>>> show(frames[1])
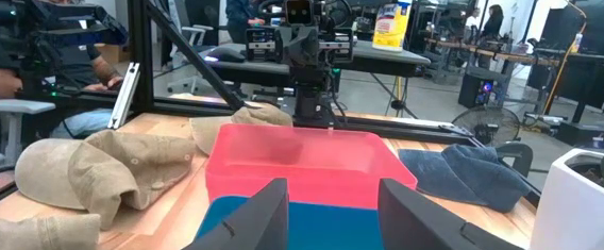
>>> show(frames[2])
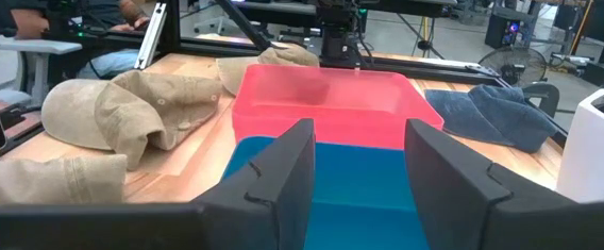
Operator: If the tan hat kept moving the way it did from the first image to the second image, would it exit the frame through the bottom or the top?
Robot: the top
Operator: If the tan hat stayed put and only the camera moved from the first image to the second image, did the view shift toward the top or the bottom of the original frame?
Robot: the bottom
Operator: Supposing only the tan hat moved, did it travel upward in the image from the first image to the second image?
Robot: yes
